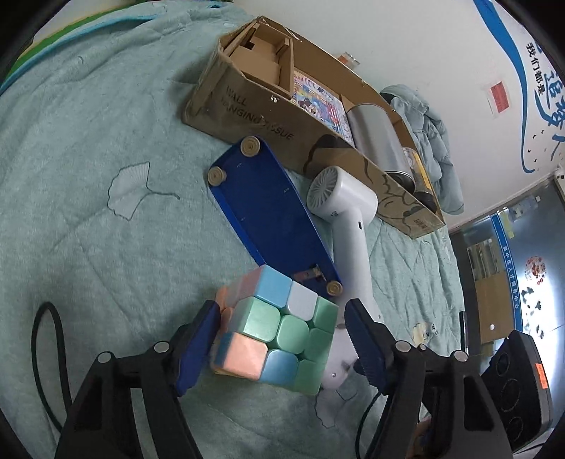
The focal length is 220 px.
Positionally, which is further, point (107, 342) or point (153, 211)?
point (153, 211)

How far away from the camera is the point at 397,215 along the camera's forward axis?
32.2cm

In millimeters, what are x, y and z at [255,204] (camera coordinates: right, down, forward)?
(-22, -33, 173)

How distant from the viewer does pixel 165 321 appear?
0.409 feet

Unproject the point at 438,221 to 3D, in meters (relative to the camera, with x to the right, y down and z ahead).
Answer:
(0.296, -0.045, 0.333)

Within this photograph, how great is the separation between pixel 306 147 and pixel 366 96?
1.409 ft

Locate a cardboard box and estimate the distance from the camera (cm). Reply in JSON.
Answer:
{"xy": [254, 109], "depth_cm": 17.3}

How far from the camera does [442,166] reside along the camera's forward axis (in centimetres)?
60.0

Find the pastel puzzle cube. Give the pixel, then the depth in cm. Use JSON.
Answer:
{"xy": [279, 332], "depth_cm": 9.5}

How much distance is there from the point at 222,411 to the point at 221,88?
0.844 feet

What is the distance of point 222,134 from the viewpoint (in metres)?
0.198

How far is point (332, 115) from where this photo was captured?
0.287 m

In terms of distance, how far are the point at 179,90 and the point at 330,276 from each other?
265 millimetres

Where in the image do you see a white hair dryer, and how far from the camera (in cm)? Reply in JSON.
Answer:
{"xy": [346, 212], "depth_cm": 21.7}

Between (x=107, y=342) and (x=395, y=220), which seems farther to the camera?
(x=395, y=220)

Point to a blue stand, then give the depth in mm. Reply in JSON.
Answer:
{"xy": [268, 208], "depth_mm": 171}

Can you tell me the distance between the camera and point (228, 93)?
0.156 m

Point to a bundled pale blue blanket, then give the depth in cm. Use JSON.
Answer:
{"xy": [431, 127], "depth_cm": 55.3}

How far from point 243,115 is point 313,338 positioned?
0.194 metres

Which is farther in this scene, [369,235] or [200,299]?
[369,235]

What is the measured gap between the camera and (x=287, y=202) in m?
0.165

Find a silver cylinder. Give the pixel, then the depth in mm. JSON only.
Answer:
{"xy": [378, 134], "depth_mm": 276}

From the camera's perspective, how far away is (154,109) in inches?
6.45
